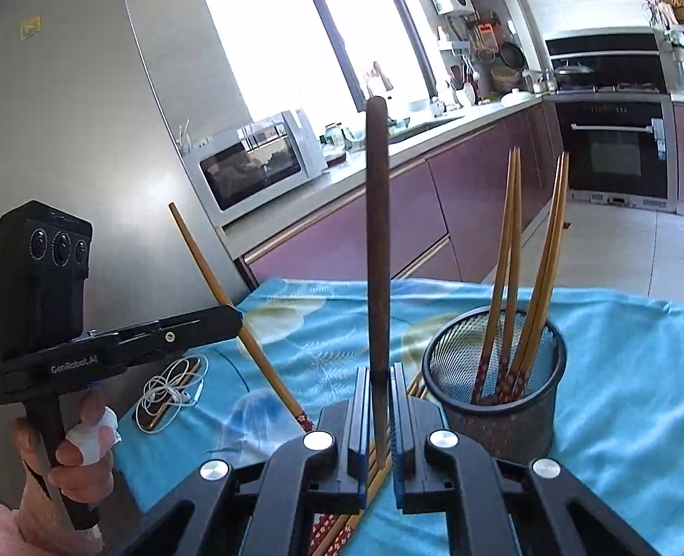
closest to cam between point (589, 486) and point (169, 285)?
point (589, 486)
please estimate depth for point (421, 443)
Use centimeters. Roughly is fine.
8 cm
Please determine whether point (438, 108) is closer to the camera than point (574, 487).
no
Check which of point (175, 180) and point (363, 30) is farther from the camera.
point (363, 30)
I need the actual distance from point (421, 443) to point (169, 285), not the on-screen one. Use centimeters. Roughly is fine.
62 cm
